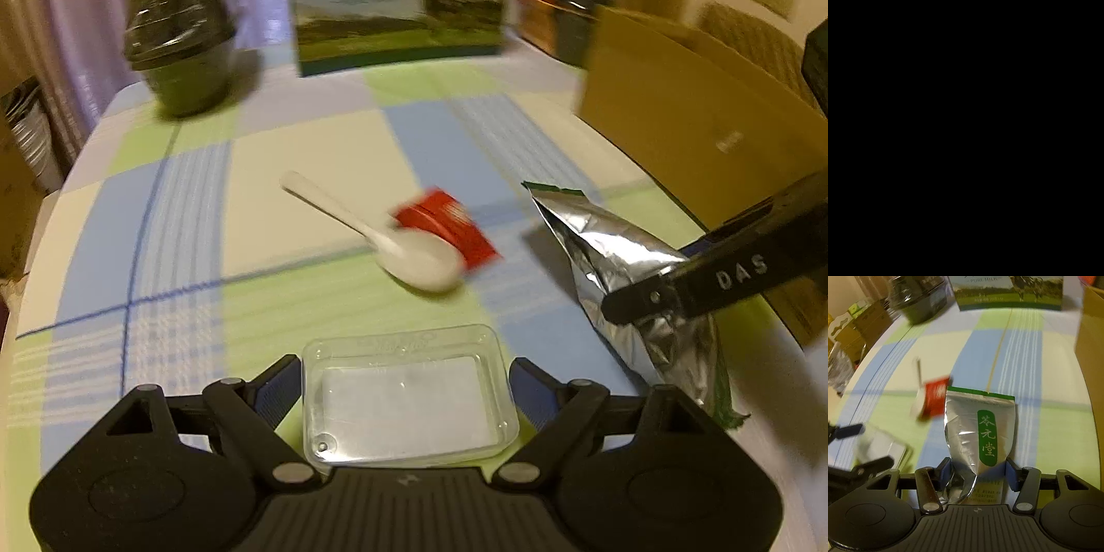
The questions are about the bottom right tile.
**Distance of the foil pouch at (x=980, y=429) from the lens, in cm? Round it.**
13

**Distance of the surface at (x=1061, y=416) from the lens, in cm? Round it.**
18

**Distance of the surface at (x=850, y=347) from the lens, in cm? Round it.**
86

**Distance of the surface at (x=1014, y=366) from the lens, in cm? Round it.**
23

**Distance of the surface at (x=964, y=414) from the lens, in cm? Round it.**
13

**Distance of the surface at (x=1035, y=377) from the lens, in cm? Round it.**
21

